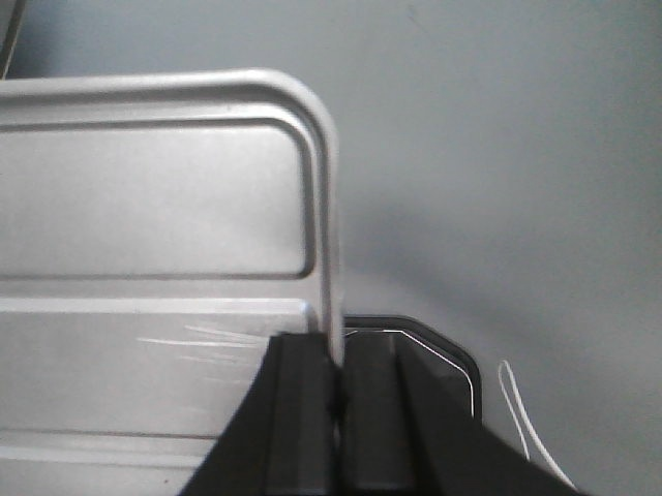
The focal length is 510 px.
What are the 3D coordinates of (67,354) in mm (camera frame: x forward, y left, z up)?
(136, 69, -33)

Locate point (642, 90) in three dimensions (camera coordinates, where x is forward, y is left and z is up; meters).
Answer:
(1.387, -0.839, 0.381)

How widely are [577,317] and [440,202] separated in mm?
314

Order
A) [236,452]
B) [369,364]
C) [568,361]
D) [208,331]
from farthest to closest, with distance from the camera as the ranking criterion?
[568,361], [208,331], [369,364], [236,452]

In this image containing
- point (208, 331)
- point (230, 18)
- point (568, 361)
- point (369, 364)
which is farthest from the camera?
point (230, 18)

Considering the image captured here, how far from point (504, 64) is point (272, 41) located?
1.914 feet

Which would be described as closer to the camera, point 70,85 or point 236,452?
point 236,452

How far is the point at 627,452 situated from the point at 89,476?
1.041 m

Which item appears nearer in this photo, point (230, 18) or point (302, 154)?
point (302, 154)

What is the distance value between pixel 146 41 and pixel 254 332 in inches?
54.78

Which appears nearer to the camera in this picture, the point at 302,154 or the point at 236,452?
the point at 236,452

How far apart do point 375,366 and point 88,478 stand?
93 millimetres

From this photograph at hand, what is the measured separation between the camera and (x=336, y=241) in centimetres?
12.3

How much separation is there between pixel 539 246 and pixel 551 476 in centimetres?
91.3

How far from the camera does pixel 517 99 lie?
0.912m

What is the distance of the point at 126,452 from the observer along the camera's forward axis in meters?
0.138

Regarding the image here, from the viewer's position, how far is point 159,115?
0.403 ft

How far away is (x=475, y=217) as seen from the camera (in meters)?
0.920

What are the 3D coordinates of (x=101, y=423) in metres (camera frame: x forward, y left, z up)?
(0.137, 0.061, -0.051)

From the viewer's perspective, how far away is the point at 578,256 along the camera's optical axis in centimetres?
96.0

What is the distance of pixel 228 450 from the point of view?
7.5 centimetres

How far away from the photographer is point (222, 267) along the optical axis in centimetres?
12.7

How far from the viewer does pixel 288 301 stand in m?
0.127
